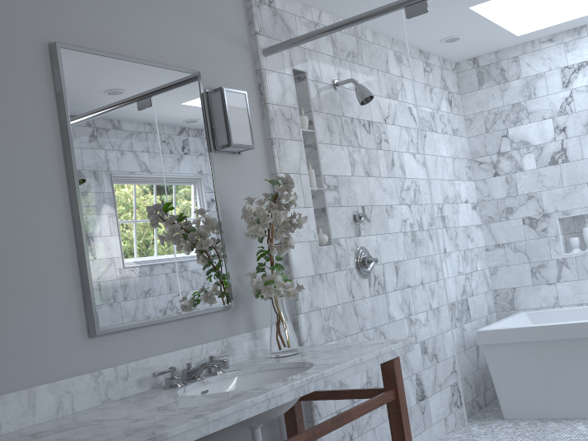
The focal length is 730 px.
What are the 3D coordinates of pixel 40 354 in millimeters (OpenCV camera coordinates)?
(-768, 407, 2269)

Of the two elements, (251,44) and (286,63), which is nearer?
(251,44)

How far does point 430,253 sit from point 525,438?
1.86 metres

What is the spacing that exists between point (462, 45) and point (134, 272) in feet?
19.4

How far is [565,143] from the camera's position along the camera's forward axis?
682 cm

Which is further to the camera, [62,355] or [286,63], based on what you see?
[286,63]

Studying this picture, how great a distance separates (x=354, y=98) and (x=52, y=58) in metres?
4.91

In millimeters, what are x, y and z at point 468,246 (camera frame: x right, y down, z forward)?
(1649, 241, 6807)

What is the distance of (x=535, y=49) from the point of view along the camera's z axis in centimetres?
742

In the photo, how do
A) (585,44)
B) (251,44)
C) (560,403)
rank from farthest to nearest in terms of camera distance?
(585,44) > (560,403) > (251,44)

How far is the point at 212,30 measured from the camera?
319 centimetres

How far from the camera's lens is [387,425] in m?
5.68

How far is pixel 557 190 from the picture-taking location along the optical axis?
263 inches

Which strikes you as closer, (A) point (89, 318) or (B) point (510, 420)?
(A) point (89, 318)

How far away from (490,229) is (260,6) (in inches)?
167

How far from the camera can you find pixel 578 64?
23.2ft

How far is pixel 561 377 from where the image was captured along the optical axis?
5.47 metres

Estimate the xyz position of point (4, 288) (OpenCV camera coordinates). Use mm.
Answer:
(-851, 200, 2210)

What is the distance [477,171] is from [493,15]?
5.17 feet

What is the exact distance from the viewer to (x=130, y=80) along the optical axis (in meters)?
2.72

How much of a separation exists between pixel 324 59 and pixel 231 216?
4589 millimetres

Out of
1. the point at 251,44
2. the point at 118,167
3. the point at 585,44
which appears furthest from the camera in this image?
the point at 585,44

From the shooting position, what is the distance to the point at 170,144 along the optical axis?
2.83 metres
